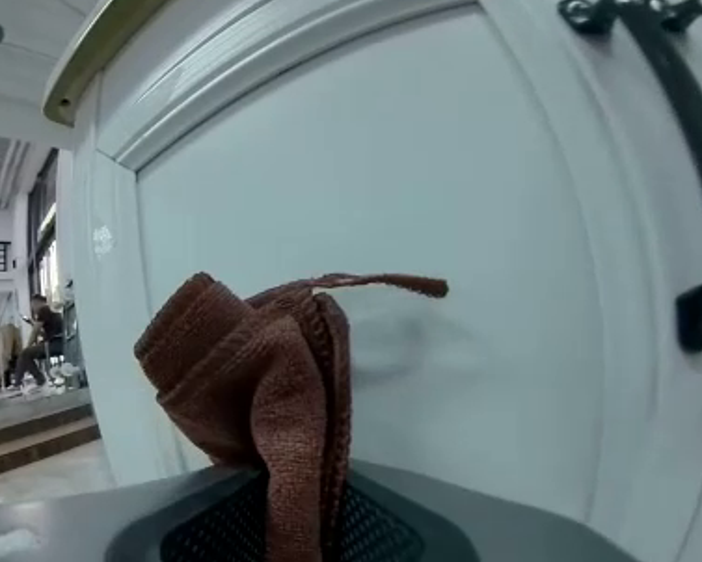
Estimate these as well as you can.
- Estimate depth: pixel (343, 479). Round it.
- I'd say 7 centimetres.
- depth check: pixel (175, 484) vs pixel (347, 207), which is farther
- I think pixel (347, 207).
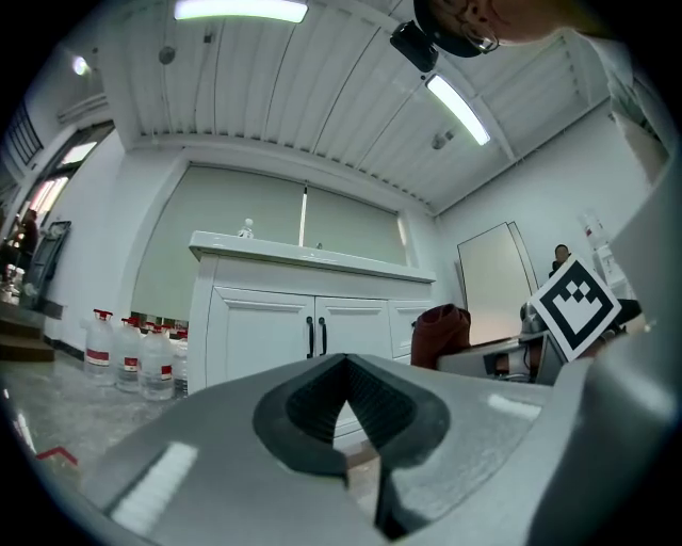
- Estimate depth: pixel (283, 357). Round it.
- I'd say 40 centimetres.
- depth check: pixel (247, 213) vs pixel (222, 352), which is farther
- I think pixel (247, 213).
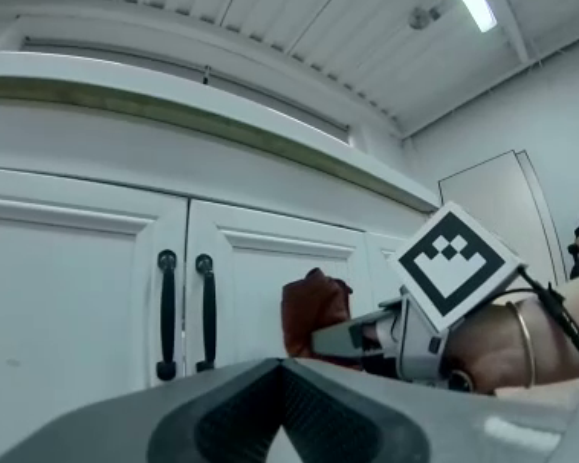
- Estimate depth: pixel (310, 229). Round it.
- I'd say 33 centimetres.
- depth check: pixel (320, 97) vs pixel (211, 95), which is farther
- I think pixel (320, 97).
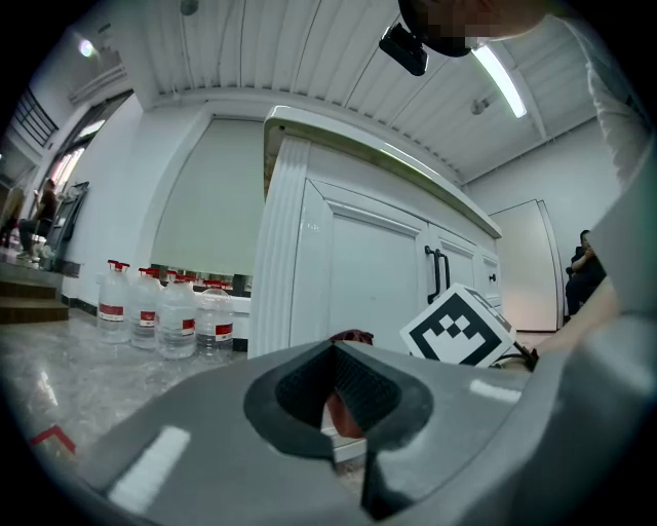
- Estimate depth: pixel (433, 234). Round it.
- I'd say 33 centimetres.
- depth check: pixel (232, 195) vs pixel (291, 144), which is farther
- I think pixel (232, 195).
